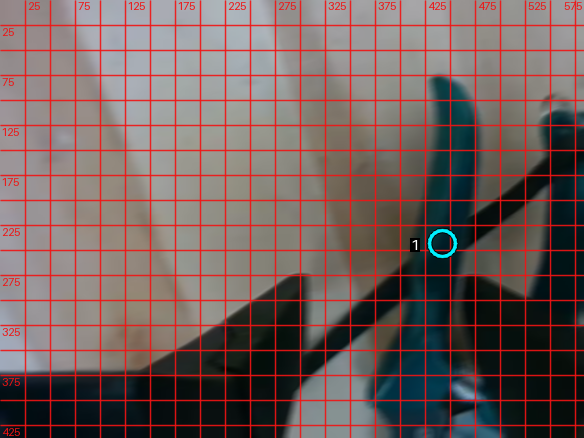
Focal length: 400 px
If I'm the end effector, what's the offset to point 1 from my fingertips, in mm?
right 12, then up 17, then back 6
